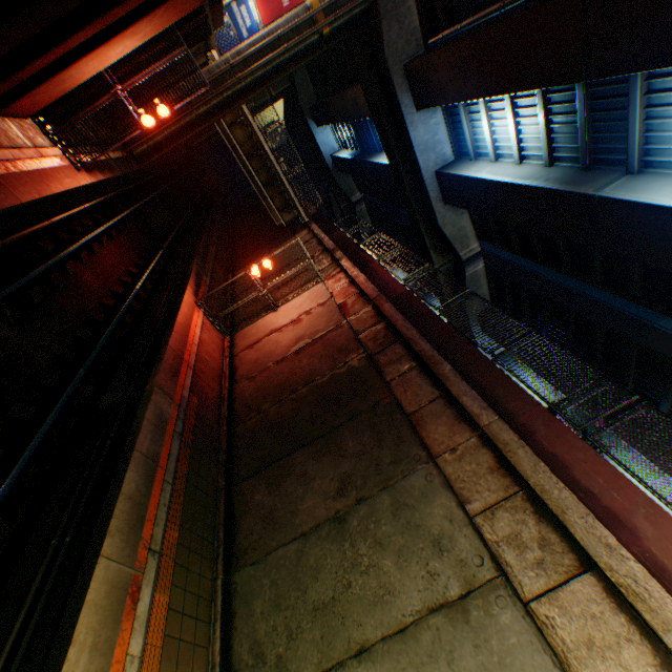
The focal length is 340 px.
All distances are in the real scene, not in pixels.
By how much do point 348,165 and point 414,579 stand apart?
127ft

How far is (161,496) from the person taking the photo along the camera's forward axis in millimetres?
6449

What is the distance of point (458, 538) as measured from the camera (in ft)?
17.5

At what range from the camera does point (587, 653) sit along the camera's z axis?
3865 mm

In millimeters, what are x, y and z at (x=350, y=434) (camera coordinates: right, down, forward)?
(330, 2288, 7832)

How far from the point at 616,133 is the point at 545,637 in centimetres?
1390

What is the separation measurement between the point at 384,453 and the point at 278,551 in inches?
110

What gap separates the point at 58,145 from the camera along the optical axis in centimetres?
1012

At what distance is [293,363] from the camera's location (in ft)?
36.2

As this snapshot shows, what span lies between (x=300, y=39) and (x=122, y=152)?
9736 millimetres

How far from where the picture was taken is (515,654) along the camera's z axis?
4.13m

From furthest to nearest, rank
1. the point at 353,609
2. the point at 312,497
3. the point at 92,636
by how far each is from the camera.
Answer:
the point at 312,497
the point at 353,609
the point at 92,636

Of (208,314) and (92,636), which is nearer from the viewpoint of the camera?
(92,636)

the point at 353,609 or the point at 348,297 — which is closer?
the point at 353,609

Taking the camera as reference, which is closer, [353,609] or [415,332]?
[353,609]

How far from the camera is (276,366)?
37.3 ft

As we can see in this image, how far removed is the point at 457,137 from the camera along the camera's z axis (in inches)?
737

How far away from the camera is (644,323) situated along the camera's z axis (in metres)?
15.3

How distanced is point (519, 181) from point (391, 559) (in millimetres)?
14928

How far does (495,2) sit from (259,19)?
831 inches

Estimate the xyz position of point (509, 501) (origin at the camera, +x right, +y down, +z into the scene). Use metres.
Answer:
(2.75, 2.62, 5.32)

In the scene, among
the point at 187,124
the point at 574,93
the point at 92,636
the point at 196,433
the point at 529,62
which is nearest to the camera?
the point at 92,636

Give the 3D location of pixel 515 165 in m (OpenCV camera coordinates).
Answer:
(8.20, -7.82, 15.39)
